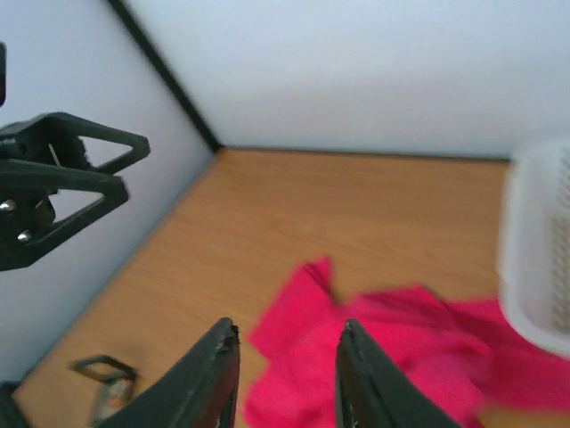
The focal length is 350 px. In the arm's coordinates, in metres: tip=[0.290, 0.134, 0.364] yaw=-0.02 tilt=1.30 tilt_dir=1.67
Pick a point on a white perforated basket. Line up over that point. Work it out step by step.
White perforated basket: at (535, 231)
Spot straight below the gripper: below the picture
Gap right in the picture ~ 0.183 m
Gap up in the picture ~ 0.226 m
Picture right, in the arm's axes = (cos(yaw), sin(yaw)) = (cos(-0.02), sin(-0.02)) = (1.000, -0.020)
Picture up, in the arm's axes = (-sin(yaw), cos(yaw)) = (0.020, 1.000)
Move = gap right * picture right + gap up * picture up = 0.183 * (1.000, -0.020) + 0.226 * (0.020, 1.000) = (0.188, 0.222) m
New position = tip + move = (0.290, 0.134) + (0.188, 0.222) = (0.478, 0.356) m
Length of the move = sqrt(0.188**2 + 0.222**2) = 0.291 m
Lined up already (within 0.02 m)? 0.291 >= 0.02, so no
